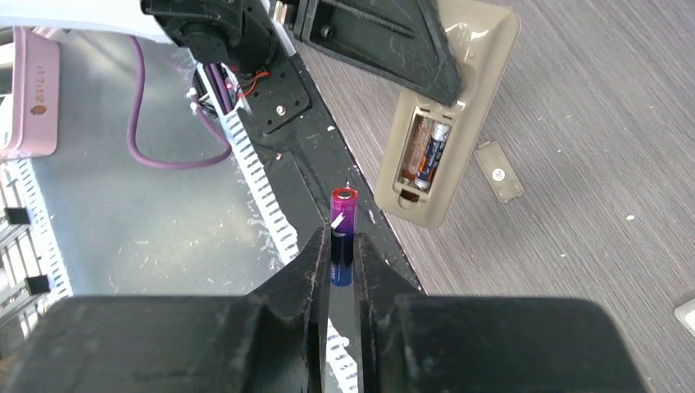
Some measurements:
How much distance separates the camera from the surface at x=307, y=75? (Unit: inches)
16.1
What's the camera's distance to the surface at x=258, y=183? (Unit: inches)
16.6
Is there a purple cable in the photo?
Yes, a purple cable is visible on the left side of the photo.
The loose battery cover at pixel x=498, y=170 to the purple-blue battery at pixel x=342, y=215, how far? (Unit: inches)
9.9
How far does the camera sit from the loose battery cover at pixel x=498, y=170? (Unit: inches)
13.3
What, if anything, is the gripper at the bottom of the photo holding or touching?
It is holding a purple and blue battery between its fingers.
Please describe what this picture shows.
The picture shows a robotic workspace in which one dark gripper is at a battery while another dark gripper is at a beige device with an open battery compartment, above a grey wood-grained surface.
